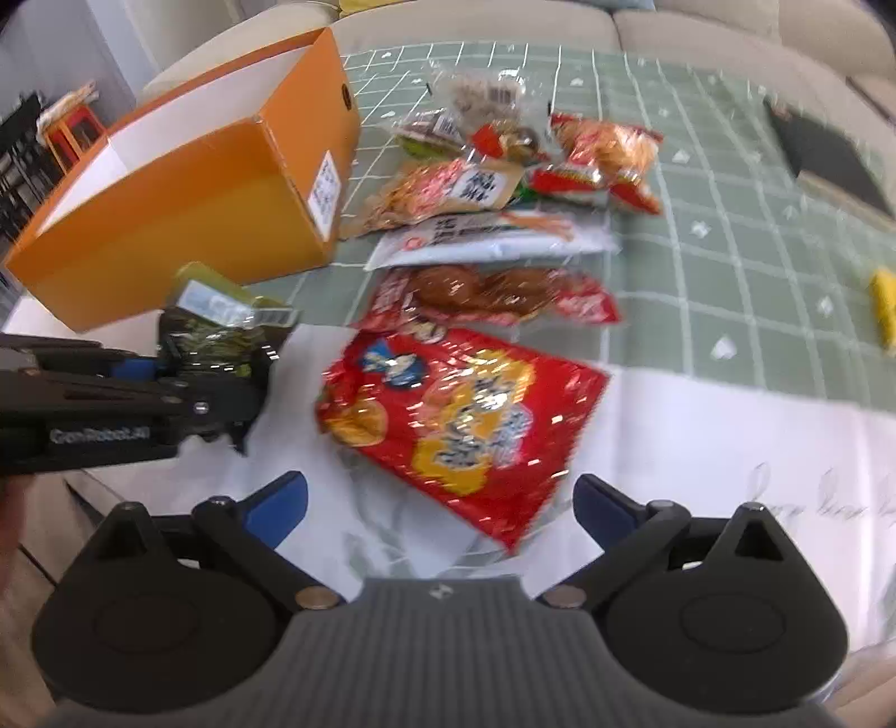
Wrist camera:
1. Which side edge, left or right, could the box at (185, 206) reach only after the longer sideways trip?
right
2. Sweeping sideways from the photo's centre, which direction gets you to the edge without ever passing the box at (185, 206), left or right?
right
